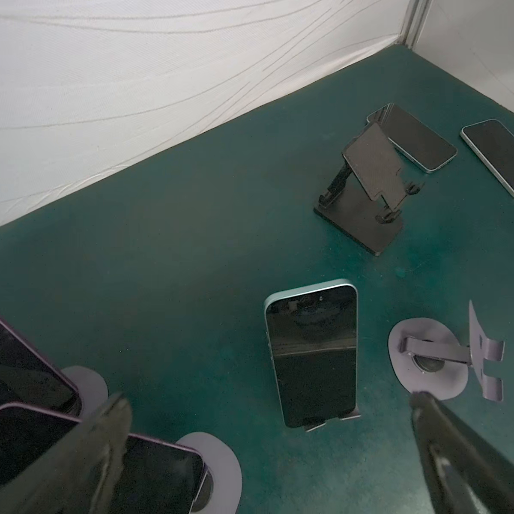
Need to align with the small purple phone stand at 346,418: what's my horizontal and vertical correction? right 3.0 in, down 6.8 in
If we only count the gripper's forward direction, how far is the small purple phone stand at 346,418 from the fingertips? 4.5 in
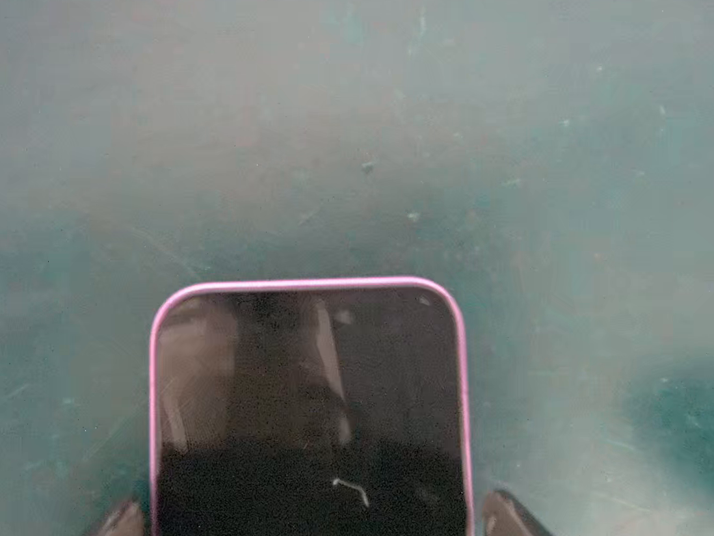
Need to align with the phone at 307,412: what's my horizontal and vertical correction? right 0.0 in, up 0.5 in
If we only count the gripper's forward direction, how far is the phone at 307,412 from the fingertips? 0.7 in
